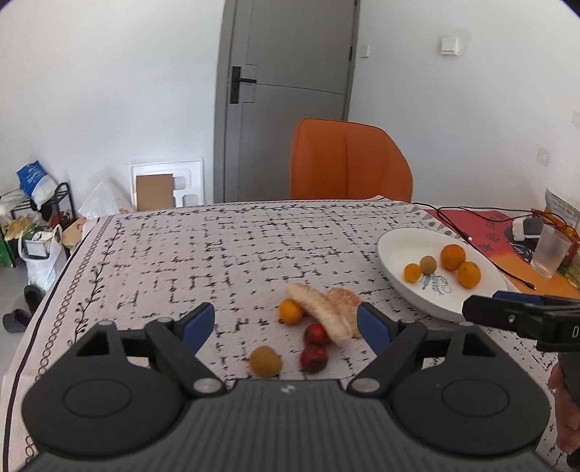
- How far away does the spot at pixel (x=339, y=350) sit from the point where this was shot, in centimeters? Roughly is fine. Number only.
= 24
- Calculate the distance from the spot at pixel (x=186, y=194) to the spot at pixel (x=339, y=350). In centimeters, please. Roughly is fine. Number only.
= 159
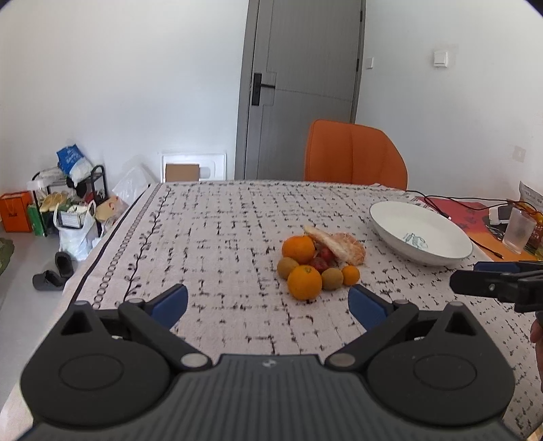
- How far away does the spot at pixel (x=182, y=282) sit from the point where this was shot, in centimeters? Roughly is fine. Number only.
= 27
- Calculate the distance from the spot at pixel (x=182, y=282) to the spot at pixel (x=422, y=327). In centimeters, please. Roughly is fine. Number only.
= 25
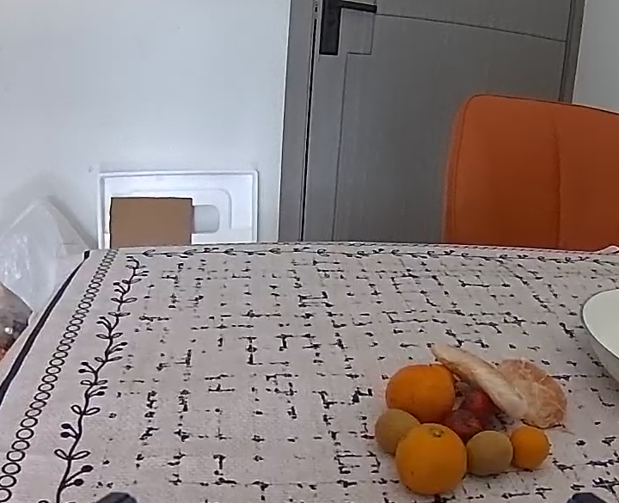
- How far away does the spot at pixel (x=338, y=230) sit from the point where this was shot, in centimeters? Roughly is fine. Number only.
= 195
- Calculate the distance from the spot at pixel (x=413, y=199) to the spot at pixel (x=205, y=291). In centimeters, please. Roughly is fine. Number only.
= 145
